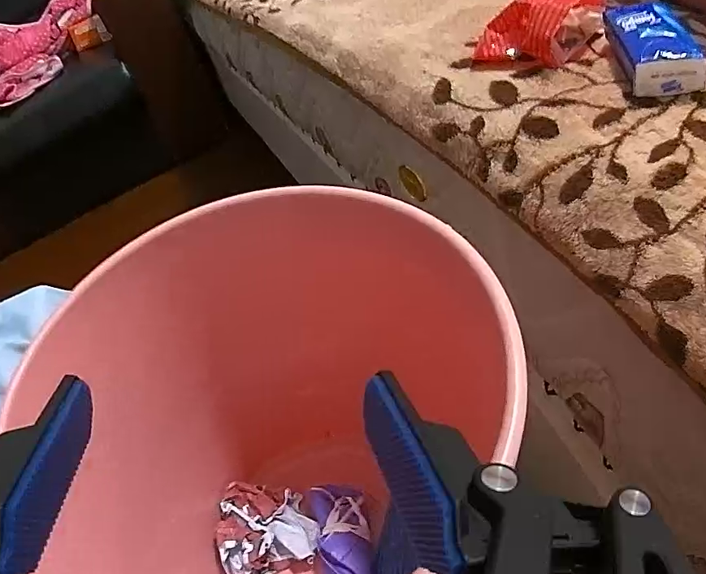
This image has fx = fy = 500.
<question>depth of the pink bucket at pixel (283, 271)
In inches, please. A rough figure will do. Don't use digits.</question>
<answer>ten inches</answer>
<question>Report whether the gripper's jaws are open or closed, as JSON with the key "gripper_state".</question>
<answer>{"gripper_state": "open"}</answer>
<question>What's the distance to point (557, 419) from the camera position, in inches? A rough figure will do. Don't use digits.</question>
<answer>fifteen inches</answer>
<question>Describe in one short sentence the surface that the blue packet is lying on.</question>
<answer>It is lying on a fuzzy beige cover with a brown leaf-and-branch pattern.</answer>
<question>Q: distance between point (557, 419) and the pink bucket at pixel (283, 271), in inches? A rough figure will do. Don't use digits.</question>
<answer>ten inches</answer>
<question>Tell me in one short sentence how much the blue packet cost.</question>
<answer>The photo doesn't show what the blue packet cost, so I can't tell.</answer>
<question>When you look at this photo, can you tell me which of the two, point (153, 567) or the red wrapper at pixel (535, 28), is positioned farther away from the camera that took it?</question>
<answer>the red wrapper at pixel (535, 28)</answer>
